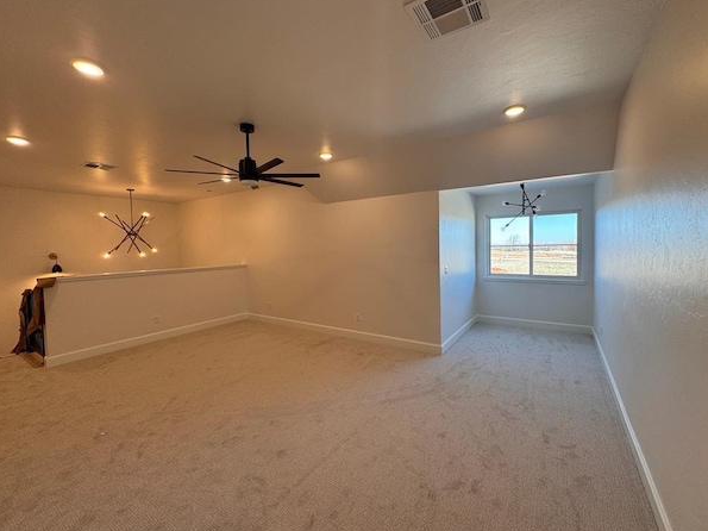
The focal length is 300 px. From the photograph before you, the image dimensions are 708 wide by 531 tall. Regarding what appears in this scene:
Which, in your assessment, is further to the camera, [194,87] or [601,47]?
[194,87]

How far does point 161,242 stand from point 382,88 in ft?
23.1

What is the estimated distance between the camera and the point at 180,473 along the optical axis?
2.06 metres

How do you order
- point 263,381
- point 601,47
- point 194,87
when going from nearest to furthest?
point 601,47, point 194,87, point 263,381

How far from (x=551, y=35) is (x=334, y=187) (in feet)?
10.5

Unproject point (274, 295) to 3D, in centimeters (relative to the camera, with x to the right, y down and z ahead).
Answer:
(-153, 58, 585)

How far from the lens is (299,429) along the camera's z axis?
2.52 meters

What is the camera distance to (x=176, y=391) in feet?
10.5

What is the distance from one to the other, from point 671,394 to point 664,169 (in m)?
1.11

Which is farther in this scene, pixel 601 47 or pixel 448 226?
pixel 448 226

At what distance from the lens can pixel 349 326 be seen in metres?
4.90

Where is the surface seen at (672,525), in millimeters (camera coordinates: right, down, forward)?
(1487, 1210, 1420)

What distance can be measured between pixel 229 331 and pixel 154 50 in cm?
455

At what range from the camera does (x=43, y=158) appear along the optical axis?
375 cm

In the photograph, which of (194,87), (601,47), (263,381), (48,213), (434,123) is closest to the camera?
(601,47)

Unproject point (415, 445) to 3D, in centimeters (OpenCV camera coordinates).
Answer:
(47, 135, 229)

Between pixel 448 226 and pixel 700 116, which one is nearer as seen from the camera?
pixel 700 116

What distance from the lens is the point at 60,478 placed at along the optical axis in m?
2.03

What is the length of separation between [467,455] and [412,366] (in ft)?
5.17

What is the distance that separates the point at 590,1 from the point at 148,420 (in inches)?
163

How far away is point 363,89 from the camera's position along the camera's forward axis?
220 cm

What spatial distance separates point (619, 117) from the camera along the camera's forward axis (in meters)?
2.47

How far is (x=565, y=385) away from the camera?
3.16m
